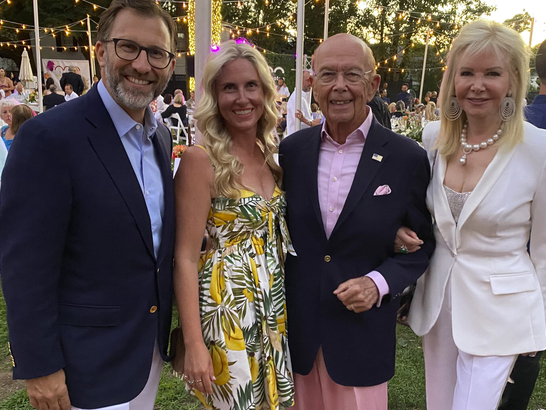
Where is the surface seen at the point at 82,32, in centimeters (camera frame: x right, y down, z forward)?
(-1067, -967, 2897)

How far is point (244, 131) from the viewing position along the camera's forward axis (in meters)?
2.13

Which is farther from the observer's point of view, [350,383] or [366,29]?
[366,29]

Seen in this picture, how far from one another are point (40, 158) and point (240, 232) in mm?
765

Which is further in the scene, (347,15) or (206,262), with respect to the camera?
(347,15)

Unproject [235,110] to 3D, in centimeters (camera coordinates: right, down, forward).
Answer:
(-15, -39, 207)

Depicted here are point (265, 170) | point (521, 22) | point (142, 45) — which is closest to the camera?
point (142, 45)

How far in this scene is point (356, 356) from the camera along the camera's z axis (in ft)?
6.59

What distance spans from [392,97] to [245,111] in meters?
32.2

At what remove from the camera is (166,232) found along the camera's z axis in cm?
185

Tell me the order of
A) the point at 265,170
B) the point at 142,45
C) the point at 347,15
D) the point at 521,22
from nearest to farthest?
the point at 142,45 → the point at 265,170 → the point at 521,22 → the point at 347,15

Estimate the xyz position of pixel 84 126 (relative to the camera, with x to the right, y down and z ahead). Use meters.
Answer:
(-0.62, -0.25, 1.67)

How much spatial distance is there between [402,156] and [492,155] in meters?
0.38

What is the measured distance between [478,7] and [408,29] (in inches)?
206

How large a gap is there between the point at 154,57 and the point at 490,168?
4.51 feet

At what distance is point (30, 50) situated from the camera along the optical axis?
31652 mm

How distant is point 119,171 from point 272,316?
0.83 meters

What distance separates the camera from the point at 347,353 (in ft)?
6.59

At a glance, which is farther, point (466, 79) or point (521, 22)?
point (521, 22)

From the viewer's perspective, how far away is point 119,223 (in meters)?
1.67

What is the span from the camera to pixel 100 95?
5.84 ft

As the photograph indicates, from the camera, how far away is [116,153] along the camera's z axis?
5.61 ft

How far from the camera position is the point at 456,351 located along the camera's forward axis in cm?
213
